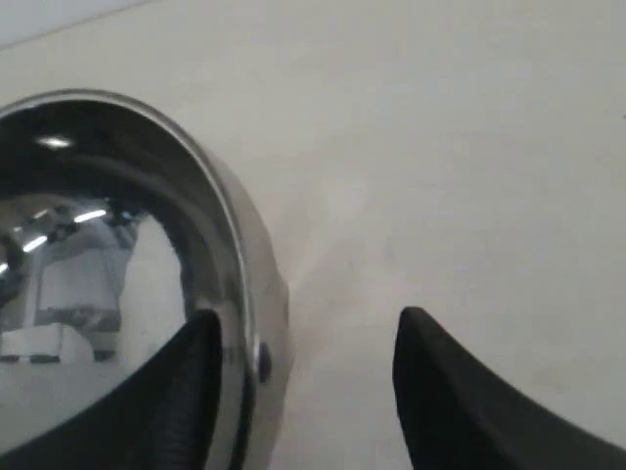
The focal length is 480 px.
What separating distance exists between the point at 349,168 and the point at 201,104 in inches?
2.91

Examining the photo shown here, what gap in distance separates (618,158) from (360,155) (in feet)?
0.253

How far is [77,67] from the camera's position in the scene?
23.5 cm

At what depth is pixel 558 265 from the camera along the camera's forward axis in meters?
0.138

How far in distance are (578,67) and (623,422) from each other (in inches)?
4.04

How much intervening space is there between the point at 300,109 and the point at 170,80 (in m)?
0.066

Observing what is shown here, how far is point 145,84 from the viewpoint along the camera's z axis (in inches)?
8.50

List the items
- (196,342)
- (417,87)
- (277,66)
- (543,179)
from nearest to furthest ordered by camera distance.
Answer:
(196,342)
(543,179)
(417,87)
(277,66)

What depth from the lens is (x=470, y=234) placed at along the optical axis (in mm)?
149

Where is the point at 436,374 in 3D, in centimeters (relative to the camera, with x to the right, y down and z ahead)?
(2.3, 2.9, 8.9)

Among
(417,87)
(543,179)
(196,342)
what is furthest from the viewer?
(417,87)

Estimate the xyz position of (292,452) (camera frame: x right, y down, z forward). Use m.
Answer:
(-0.006, 0.073, 0.150)

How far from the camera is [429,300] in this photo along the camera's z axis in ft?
0.485

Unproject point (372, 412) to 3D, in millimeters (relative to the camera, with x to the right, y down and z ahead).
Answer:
(18, 59, 145)

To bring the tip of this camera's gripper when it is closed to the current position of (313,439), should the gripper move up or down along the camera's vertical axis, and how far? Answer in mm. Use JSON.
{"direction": "down", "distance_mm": 37}

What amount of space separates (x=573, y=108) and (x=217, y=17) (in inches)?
5.76

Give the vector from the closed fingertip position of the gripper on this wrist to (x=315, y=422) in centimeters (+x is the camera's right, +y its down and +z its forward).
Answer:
(0.2, 3.2, 3.0)

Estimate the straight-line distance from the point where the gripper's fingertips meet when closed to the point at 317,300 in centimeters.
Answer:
4.1

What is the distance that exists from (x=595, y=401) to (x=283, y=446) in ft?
0.294

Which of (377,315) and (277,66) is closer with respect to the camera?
(377,315)

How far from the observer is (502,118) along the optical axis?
155 millimetres

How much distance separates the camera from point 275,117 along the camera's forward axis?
186mm

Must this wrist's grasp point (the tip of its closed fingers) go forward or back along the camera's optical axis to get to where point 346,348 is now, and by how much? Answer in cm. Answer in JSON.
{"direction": "forward", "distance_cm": 3.3}

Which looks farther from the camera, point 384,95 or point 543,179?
point 384,95

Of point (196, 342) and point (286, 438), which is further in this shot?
point (286, 438)

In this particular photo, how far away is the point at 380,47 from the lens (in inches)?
7.01

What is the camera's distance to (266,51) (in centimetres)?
19.7
